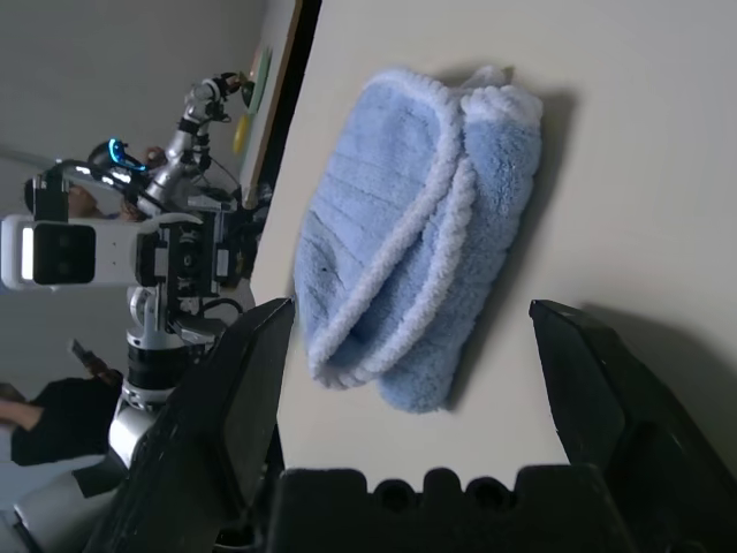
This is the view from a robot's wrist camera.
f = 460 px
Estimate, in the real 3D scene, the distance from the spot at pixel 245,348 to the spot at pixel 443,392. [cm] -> ~10.2 centimeters
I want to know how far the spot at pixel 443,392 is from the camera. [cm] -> Looks like 17.3 centimeters.
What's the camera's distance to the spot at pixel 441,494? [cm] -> 6.1 centimeters from the camera.
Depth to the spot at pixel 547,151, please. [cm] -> Approximately 15.3 centimeters.
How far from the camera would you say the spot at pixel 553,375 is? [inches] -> Approximately 4.2 inches.
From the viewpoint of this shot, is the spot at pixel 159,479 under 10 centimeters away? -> yes
